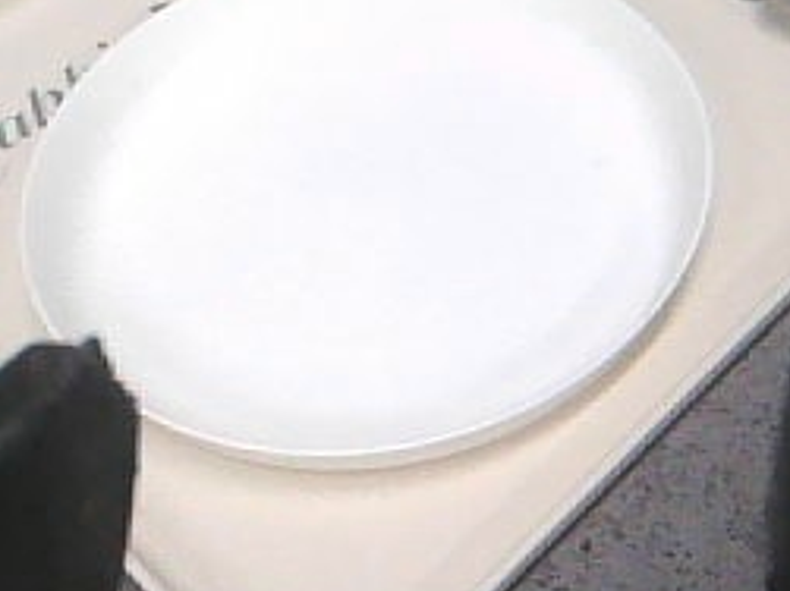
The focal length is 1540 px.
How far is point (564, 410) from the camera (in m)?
0.372
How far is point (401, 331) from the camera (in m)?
0.390
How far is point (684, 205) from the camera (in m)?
0.401
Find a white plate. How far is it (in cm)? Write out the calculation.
Position in the image: (376, 190)
Edge pixels: (26, 204), (706, 204)
Span in pixels = 706 − 26 = 680 px
Physical span ≈ 18.3 cm
Distance = focal length × physical span / span in pixels = 1540 × 18.3 / 680 = 41.4 cm
